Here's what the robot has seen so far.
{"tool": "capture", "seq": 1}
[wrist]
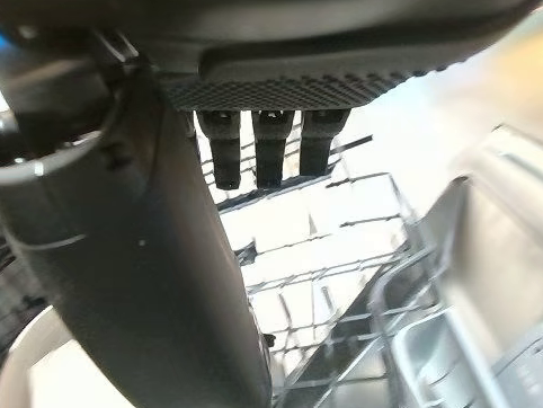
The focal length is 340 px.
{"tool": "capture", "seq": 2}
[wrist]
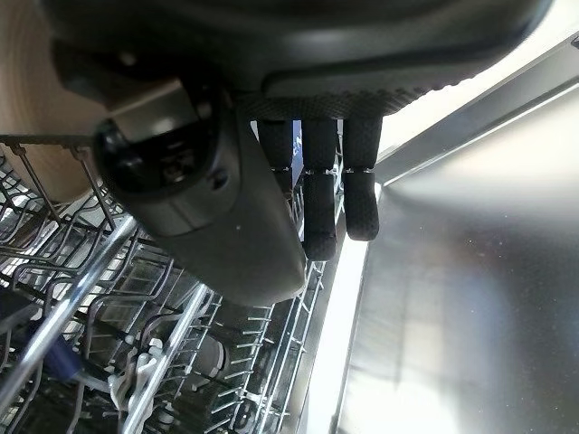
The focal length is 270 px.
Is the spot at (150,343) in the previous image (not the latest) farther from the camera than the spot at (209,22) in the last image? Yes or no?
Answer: yes
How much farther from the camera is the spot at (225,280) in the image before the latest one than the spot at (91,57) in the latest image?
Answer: 1.2 inches
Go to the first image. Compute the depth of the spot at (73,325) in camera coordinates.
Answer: approx. 2.3 inches
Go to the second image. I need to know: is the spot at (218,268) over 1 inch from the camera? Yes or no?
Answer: yes
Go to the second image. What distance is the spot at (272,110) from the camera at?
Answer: approx. 2.5 inches
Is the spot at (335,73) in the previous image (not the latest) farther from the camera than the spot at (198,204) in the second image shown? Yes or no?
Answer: yes
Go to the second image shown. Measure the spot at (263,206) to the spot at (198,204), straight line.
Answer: approx. 0.6 inches
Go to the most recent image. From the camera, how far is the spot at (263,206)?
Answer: approx. 2.4 inches
